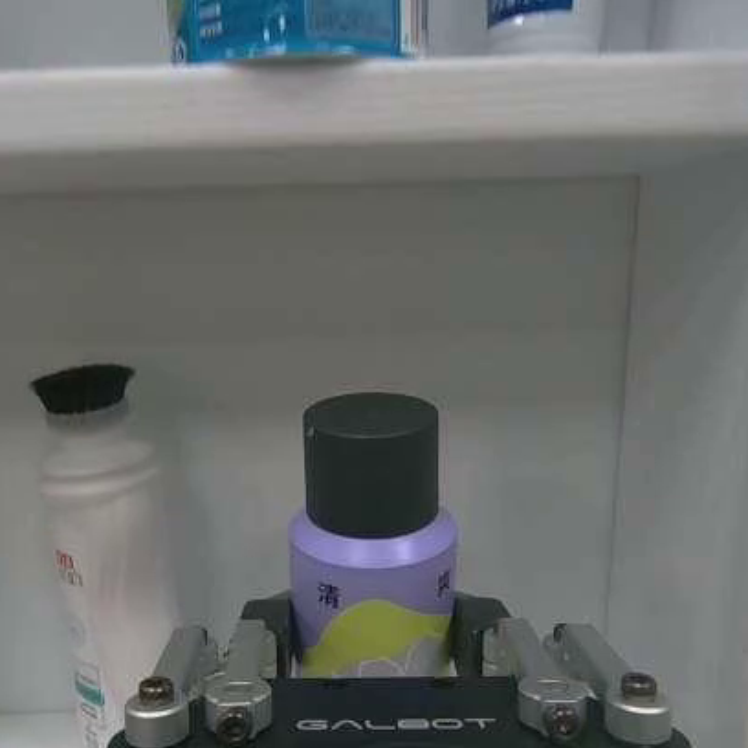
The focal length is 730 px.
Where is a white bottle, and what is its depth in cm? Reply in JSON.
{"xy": [101, 475], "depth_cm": 22.0}
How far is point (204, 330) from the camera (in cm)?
25.7
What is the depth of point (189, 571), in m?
0.276
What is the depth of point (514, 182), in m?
0.243
